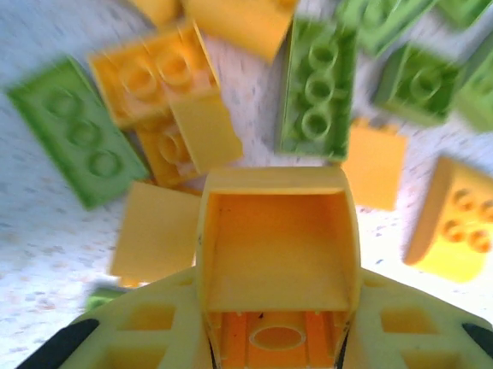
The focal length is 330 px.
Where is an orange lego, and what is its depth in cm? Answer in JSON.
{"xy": [449, 247], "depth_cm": 16.4}
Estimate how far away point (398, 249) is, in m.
0.179
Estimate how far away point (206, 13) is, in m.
0.140
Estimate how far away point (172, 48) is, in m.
0.145
